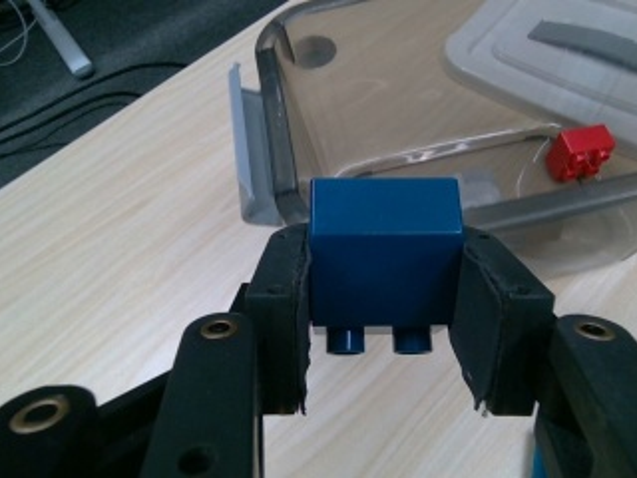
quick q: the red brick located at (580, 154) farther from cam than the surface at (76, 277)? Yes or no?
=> No
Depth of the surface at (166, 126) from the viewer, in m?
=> 0.399 m
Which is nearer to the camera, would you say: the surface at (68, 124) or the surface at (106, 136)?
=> The surface at (106, 136)
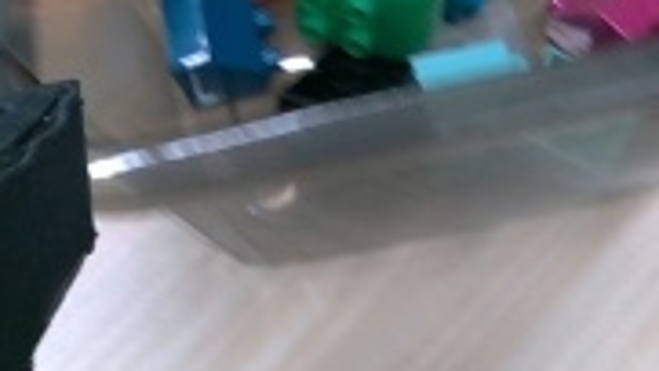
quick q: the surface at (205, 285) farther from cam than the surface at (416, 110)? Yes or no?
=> Yes
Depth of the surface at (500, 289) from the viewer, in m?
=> 0.251 m
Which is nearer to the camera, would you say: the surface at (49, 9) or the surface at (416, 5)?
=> The surface at (49, 9)
